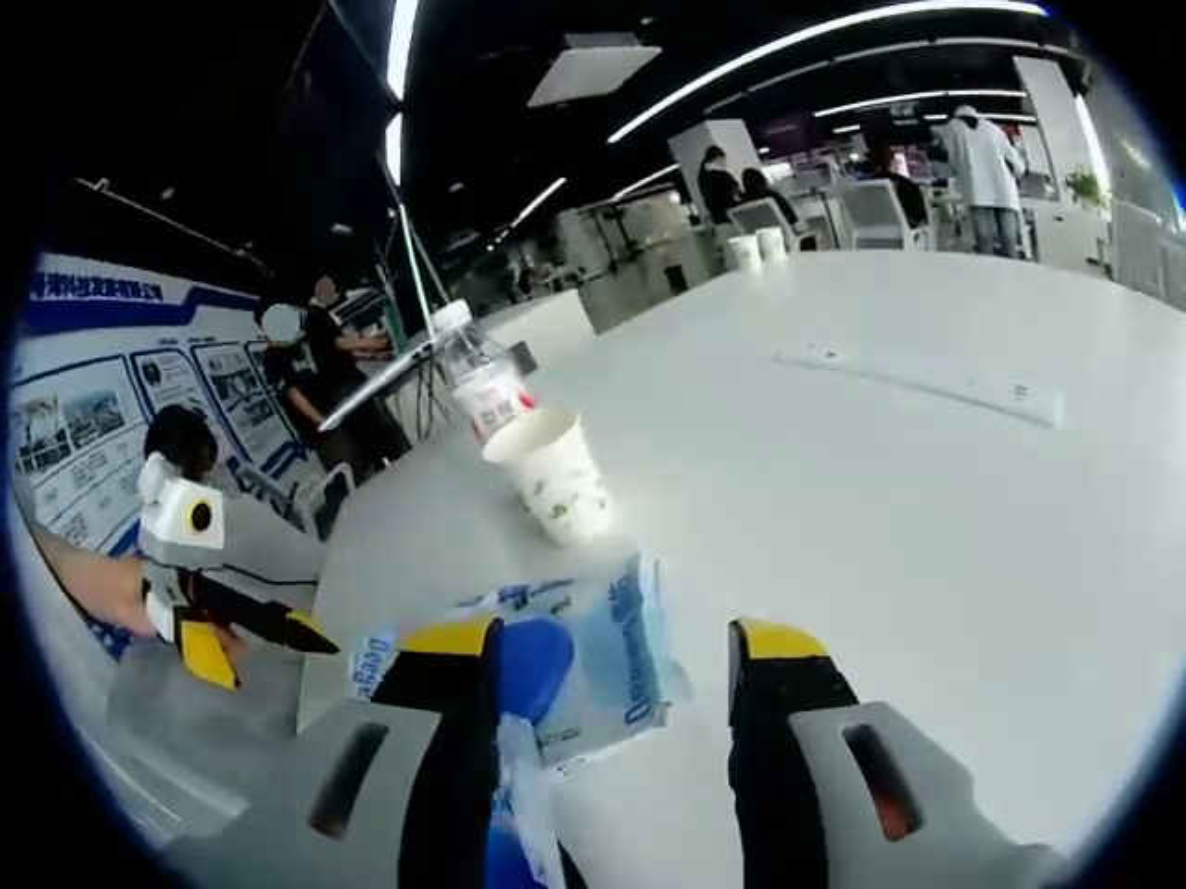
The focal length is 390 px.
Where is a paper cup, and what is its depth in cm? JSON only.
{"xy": [553, 471], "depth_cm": 22.5}
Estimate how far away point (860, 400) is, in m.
0.265
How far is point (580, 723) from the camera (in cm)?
13.9
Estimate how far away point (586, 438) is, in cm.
39.8
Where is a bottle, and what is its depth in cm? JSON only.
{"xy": [479, 369], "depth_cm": 27.7}
